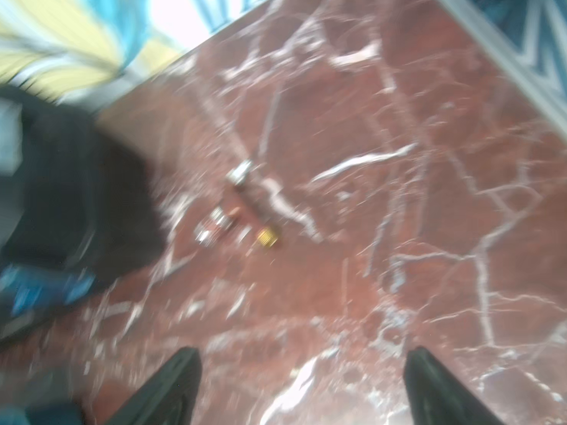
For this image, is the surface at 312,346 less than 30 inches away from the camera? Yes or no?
yes
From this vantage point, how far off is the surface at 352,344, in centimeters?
Roughly 26.9 centimeters.
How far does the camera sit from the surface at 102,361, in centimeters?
37.0 centimeters.
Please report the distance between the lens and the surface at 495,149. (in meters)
Somewhere near 0.268 meters.
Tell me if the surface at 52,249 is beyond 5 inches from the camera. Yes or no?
yes
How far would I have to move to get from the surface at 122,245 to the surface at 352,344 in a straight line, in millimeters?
284 millimeters or so.
